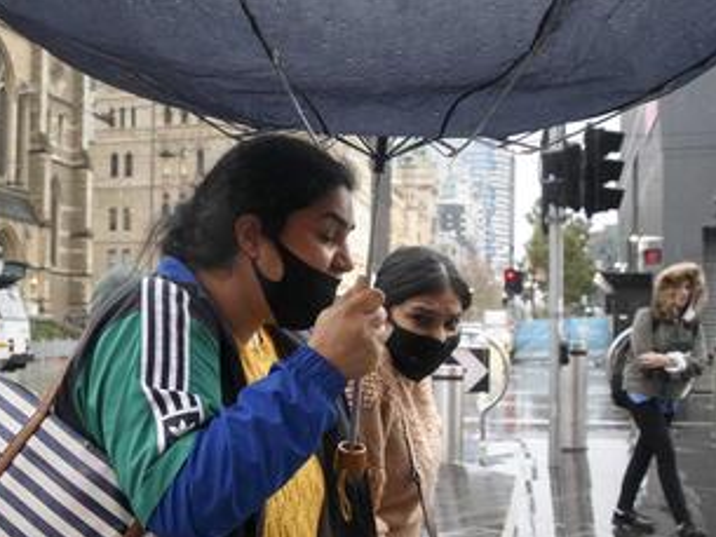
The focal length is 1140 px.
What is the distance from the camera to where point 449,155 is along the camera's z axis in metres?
3.15

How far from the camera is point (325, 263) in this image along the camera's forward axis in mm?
2133

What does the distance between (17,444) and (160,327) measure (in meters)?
0.32

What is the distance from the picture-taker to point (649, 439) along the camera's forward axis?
8.49 metres

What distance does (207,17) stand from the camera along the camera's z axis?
2404 millimetres

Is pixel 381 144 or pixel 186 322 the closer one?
pixel 186 322

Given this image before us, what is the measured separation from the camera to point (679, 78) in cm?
280

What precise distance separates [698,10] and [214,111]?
1243mm

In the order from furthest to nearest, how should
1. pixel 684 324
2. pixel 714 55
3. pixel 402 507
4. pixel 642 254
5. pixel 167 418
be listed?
pixel 642 254, pixel 684 324, pixel 402 507, pixel 714 55, pixel 167 418

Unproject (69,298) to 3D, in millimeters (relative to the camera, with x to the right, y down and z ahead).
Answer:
(-16536, 1772, 64484)

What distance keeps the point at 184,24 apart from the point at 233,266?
0.66 m

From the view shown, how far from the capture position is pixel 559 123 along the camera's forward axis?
3.10 metres

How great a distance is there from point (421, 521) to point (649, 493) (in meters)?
7.63

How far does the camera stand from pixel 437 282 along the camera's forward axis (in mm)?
3522

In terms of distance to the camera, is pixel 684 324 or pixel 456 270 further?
pixel 684 324

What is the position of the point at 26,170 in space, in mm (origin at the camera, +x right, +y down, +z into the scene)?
(-17871, -5311, 60357)

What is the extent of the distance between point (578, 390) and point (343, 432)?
1137cm

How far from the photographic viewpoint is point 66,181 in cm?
6487

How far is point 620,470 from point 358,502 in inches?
403

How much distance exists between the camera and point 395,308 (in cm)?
353

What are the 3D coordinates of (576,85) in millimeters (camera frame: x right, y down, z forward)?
(524, -444, 2818)

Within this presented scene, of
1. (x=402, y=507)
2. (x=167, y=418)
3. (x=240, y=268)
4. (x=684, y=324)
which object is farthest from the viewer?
(x=684, y=324)

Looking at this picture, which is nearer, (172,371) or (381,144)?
(172,371)
